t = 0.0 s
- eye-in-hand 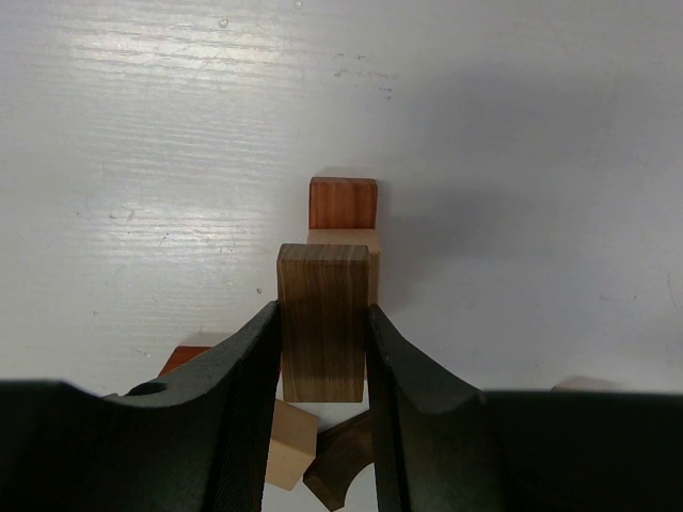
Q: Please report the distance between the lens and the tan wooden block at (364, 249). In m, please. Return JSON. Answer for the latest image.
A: {"estimate_m": 0.138}
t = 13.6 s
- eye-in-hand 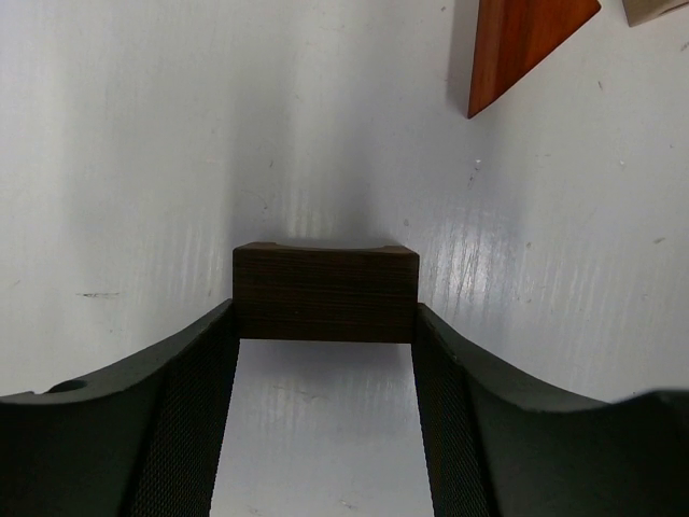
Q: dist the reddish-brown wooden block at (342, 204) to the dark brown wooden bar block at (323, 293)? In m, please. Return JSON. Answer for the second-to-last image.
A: {"estimate_m": 0.058}
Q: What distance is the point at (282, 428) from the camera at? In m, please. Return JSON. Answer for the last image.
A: {"estimate_m": 0.171}
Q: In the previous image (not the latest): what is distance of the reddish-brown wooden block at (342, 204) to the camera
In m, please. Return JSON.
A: {"estimate_m": 0.182}
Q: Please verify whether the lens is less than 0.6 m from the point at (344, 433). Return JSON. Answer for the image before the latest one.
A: {"estimate": true}
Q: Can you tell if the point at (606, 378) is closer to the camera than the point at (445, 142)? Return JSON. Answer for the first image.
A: {"estimate": false}
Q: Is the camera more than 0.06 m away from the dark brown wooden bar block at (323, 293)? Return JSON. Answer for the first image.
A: {"estimate": true}
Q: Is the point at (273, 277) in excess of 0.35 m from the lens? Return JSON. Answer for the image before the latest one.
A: {"estimate": false}
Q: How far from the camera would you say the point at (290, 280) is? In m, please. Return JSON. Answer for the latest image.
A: {"estimate_m": 0.135}
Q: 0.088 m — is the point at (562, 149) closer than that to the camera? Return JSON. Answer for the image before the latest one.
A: {"estimate": false}
